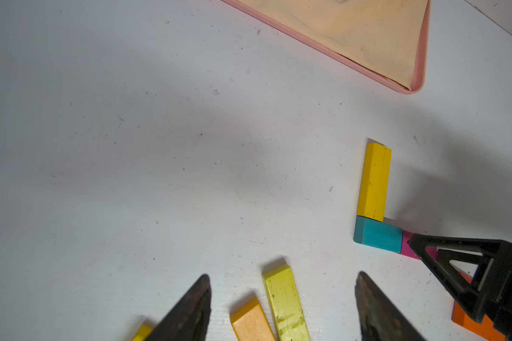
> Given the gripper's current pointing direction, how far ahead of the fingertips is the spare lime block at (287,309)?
roughly 5.7 cm
